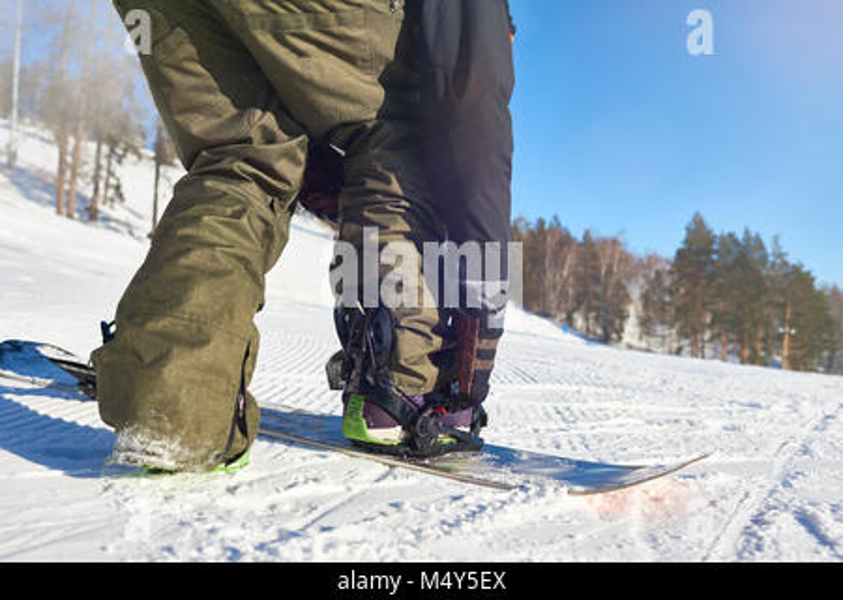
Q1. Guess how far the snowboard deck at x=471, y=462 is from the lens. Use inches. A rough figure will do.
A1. approx. 48 in

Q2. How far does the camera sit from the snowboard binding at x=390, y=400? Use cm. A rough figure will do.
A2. approx. 120 cm

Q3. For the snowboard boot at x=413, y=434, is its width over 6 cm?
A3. yep

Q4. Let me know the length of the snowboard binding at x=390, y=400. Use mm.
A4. approx. 353 mm

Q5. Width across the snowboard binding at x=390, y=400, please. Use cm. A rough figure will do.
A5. approx. 24 cm

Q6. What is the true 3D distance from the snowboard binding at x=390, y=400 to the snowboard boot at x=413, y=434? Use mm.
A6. approx. 84 mm

